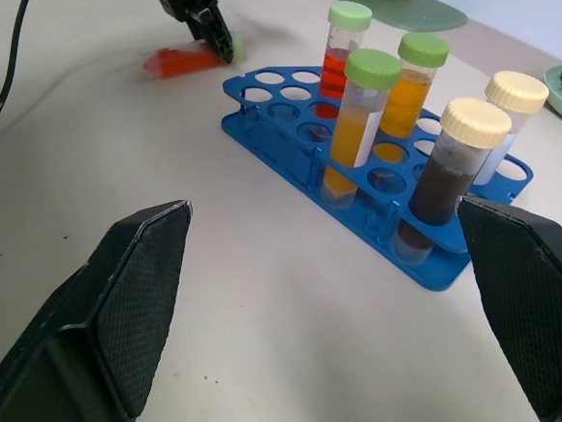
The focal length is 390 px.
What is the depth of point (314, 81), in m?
0.406
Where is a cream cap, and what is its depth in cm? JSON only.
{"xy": [473, 121], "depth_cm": 19.9}
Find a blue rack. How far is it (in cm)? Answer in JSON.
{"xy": [279, 128], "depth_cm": 29.6}
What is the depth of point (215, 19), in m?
0.396
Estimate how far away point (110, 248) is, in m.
0.068
